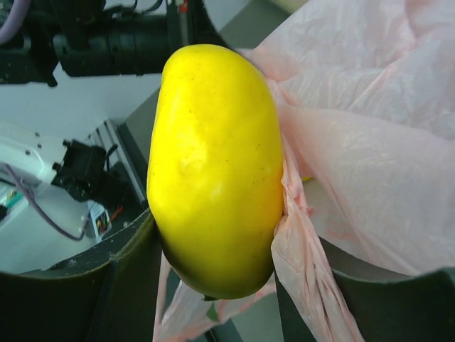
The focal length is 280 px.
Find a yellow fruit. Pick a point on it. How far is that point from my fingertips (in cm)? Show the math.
Where the fingertips would meet: pixel (220, 211), depth: about 14.9 cm
Yellow fruit: pixel (215, 189), depth: about 10.0 cm
Forward = object depth - fingertip depth = 10.0 - 14.9 = -4.9 cm
Right of the fingertips: about 0.0 cm
Down from the fingertips: about -1.5 cm
Total distance = sqrt(forward^2 + right^2 + down^2) = sqrt((-4.9)^2 + 0.0^2 + (-1.5)^2) = 5.1 cm
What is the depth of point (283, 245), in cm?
9.8
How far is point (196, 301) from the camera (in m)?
0.170
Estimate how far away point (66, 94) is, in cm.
70.9
